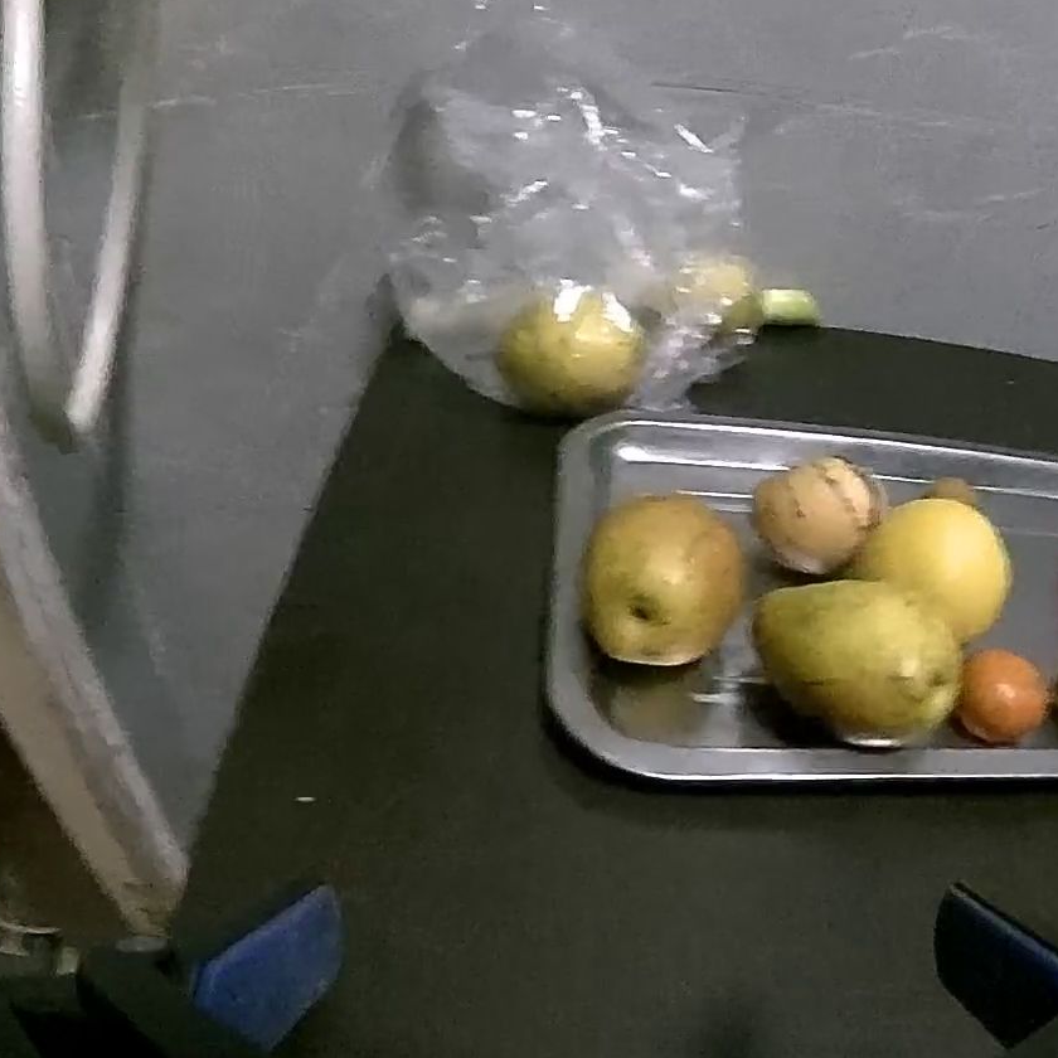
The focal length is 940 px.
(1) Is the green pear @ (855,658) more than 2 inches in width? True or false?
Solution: true
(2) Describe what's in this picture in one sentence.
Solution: A metal tray of fruit sits on a dark surface beside a clear plastic bag with more produce in it, with two blue gripper tips at the bottom of the view.
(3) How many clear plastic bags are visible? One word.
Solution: One
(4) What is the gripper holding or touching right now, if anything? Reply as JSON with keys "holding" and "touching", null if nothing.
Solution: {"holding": null, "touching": null}
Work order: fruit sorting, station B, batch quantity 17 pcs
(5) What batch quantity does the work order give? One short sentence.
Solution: The batch quantity is 17 pcs.
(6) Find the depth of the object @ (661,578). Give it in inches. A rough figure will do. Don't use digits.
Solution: twelve inches
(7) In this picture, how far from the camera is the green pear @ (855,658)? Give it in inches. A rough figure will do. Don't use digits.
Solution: eleven inches
